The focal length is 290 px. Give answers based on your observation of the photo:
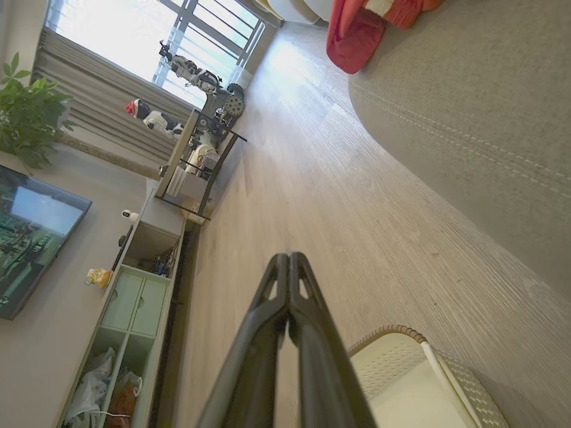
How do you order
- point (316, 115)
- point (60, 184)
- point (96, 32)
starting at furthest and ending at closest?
point (96, 32), point (60, 184), point (316, 115)

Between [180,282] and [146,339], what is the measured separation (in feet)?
2.892

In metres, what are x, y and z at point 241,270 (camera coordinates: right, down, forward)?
(-0.214, 0.274, 1.435)

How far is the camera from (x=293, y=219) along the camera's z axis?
1.172 metres

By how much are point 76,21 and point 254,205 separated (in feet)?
10.713

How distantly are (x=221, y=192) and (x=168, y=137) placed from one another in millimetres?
1573

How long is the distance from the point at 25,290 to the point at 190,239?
1286mm

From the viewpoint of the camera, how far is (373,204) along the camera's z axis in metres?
0.793

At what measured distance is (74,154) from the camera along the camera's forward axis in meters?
3.036

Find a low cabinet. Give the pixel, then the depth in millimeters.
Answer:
[138, 304], 1746 millimeters

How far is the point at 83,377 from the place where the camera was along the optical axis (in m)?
1.386

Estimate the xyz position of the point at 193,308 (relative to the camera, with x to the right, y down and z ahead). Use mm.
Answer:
(-599, 611, 1903)

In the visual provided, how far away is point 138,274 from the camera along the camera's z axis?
186.6cm

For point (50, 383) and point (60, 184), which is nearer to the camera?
point (50, 383)

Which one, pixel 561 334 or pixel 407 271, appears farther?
pixel 407 271

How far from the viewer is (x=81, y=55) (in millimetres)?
3175

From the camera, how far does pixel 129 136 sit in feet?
11.572

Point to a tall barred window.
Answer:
[143, 36]

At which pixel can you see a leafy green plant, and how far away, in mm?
(19,119), 2875 mm

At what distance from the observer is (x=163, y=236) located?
228.4cm
